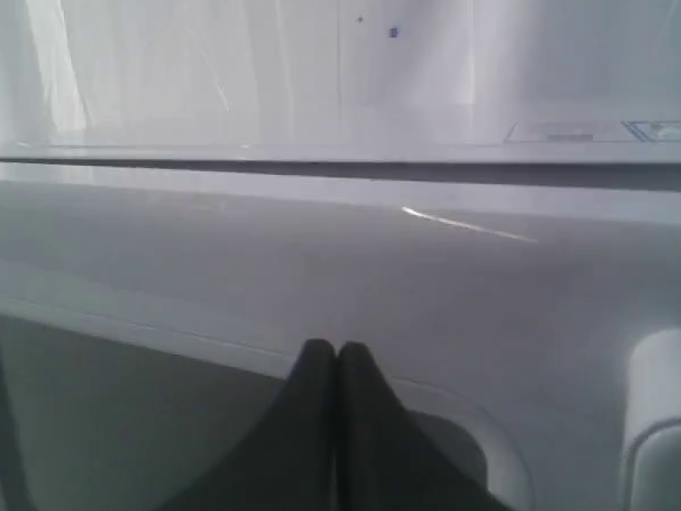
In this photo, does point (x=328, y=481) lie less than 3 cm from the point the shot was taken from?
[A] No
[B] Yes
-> A
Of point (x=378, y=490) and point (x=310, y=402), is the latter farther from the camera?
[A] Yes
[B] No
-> A
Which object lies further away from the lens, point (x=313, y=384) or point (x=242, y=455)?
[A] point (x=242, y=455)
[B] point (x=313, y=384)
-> B
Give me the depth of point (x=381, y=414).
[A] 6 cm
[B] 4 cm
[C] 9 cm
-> C
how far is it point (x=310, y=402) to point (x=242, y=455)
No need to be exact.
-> 2 cm.
